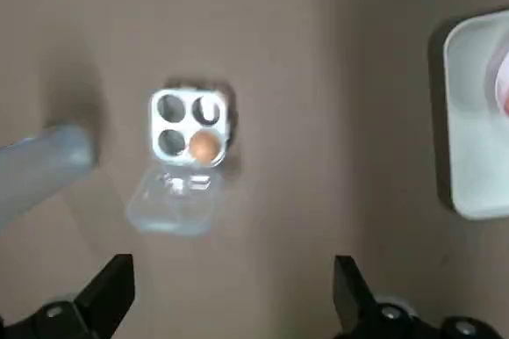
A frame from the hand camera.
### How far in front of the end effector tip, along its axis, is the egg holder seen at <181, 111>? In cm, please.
32.4 centimeters.

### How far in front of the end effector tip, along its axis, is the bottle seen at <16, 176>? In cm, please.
21.9 centimeters.

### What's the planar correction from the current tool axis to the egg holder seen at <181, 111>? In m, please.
0.098 meters to the left / 0.062 meters up.

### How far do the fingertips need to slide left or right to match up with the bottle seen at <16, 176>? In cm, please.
26.3 centimeters to the left.

